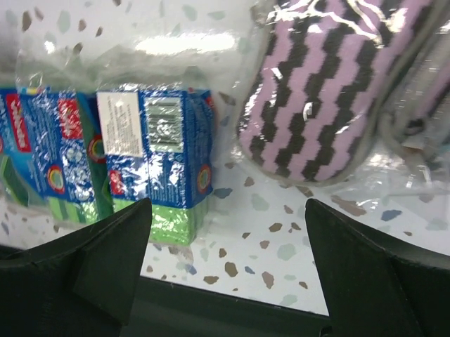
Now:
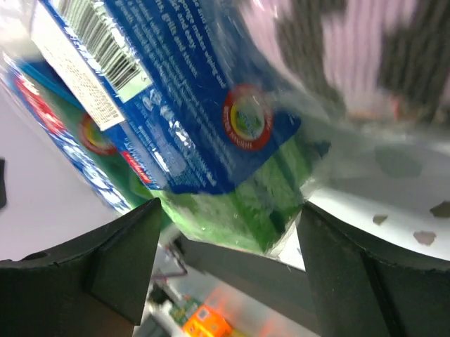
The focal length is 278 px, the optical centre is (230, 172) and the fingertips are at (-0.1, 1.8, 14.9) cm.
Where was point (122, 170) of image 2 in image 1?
[100, 177]
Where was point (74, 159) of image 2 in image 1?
[69, 158]
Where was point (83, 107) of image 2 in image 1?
[101, 134]
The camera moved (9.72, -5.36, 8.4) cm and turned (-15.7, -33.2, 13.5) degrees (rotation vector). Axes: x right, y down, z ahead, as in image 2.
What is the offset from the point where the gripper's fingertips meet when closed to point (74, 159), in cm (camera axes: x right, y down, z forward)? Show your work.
In image 1: (69, 158)
Lens distortion: small
Corrected for the turn = (69, 158) rotated by (15.7, 33.2, -13.5) degrees = (235, 102)
Shift in x = 235 - 74 = 161 px
Pixels from centre = 235 - 230 = 5 px
Depth = (focal length × move right - pixels from centre × move ahead) / shift = (278 × 9.72 - 5 × 8.4) / 161 = (2702.16 - 42) / 161 = 2660.16 / 161 = 16.5 cm
Right of the camera = (x - centre x) × depth / focal length = (74 - 230) × 16.5 / 278 = -9.3 cm
Down from the camera = (y - centre y) × depth / focal length = (159 - 172) × 16.5 / 278 = -0.8 cm
From the fingertips = (right, down, depth) - fingertips = (-9.3, -0.8, 16.5) - (-0.1, 1.8, 14.9) = (-9.2, -2.6, 1.6) cm
Would the fingertips close on that exact spot? no
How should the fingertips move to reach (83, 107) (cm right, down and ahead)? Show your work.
In image 1: (101, 134)
Lens distortion: small
Corrected for the turn = (101, 134) rotated by (15.7, 33.2, -13.5) degrees = (253, 70)
Shift in x = 253 - 83 = 170 px
Pixels from centre = 253 - 230 = 23 px
Depth = (focal length × move right - pixels from centre × move ahead) / shift = (278 × 9.72 - 23 × 8.4) / 170 = (2702.16 - 193.2) / 170 = 2508.96 / 170 = 14.8 cm
Right of the camera = (x - centre x) × depth / focal length = (83 - 230) × 14.8 / 278 = -7.8 cm
Down from the camera = (y - centre y) × depth / focal length = (107 - 172) × 14.8 / 278 = -3.5 cm
From the fingertips = (right, down, depth) - fingertips = (-7.8, -3.5, 14.8) - (-0.1, 1.8, 14.9) = (-7.7, -5.3, -0.1) cm
Would the fingertips close on that exact spot? no
